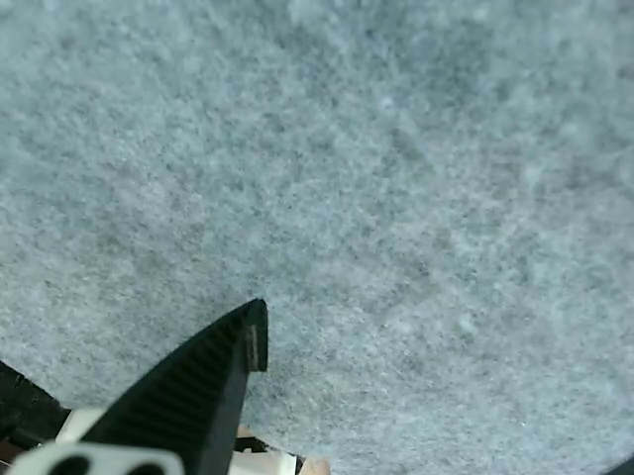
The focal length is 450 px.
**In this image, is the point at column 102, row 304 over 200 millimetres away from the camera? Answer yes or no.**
No

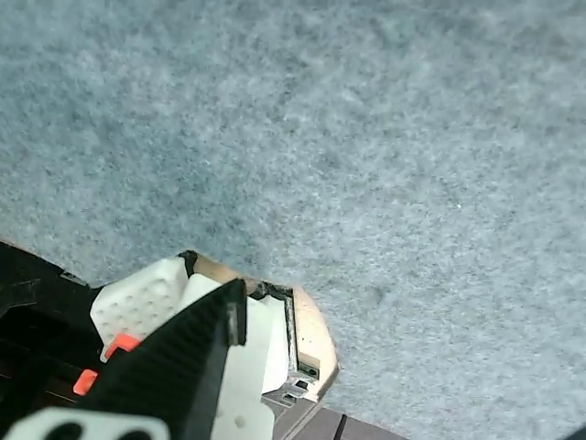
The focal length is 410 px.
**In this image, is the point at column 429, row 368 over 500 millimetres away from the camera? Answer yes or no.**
No

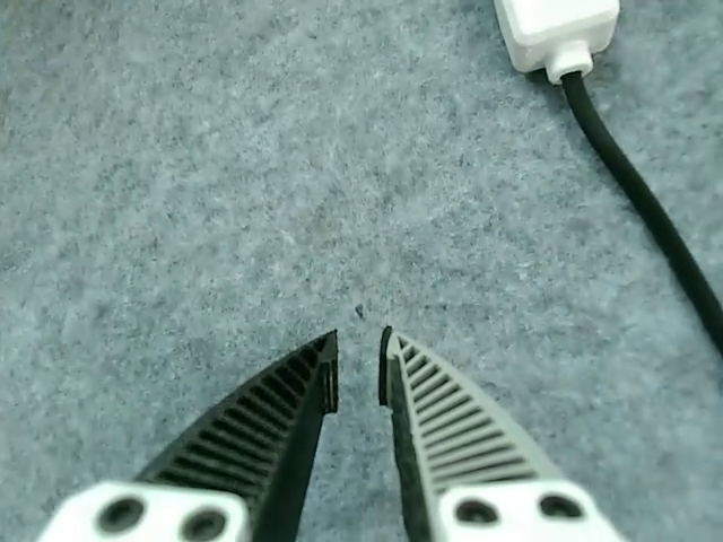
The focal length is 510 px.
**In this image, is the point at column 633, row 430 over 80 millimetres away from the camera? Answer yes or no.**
Yes

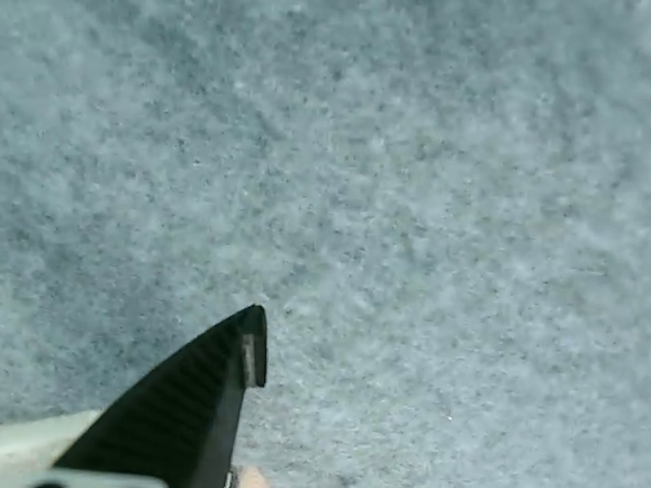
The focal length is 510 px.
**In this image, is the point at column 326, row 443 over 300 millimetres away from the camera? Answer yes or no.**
No

